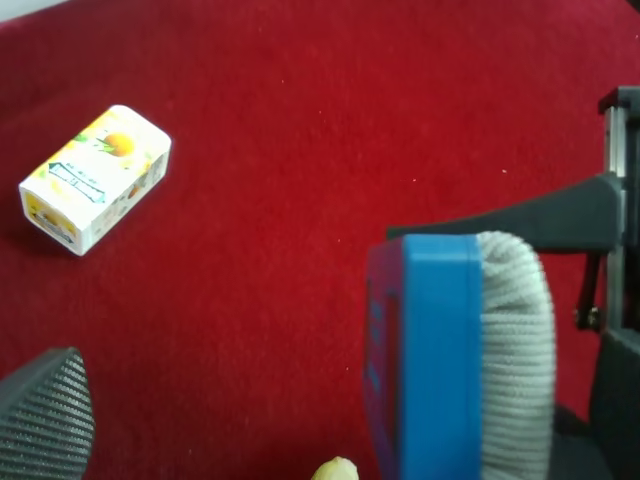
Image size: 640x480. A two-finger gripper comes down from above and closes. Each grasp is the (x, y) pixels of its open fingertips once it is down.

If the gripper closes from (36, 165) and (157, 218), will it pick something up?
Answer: Yes

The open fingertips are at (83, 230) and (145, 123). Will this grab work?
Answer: No

